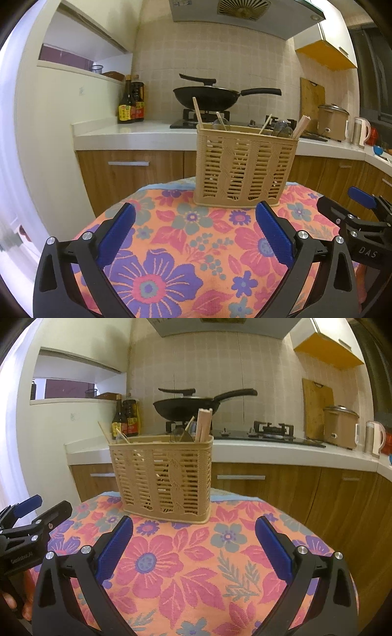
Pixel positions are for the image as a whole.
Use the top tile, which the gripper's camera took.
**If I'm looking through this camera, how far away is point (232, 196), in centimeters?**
26.8 centimetres

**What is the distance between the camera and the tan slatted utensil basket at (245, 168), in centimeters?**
24.5 centimetres

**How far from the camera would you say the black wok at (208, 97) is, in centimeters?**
56.0 centimetres

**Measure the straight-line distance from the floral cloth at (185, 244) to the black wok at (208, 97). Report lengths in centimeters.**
53.3 centimetres

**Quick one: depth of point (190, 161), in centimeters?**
44.2 centimetres

